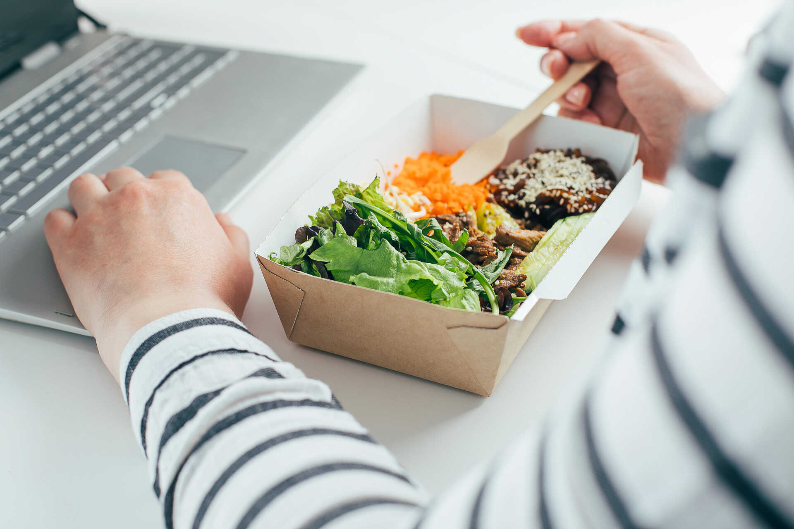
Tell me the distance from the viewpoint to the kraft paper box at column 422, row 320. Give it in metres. It's roughly 0.368 m from the lens.
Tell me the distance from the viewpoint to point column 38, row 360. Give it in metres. It's roughly 0.418 m from the lens.
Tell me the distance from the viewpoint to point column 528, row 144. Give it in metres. It's roughly 0.545 m from the lens.
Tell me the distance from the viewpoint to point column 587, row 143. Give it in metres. It's roughly 0.521 m from the lens.
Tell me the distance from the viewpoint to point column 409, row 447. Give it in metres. It's roughly 0.376 m from the lens.
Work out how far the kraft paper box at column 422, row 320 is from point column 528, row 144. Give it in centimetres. Close to 22.0 cm.
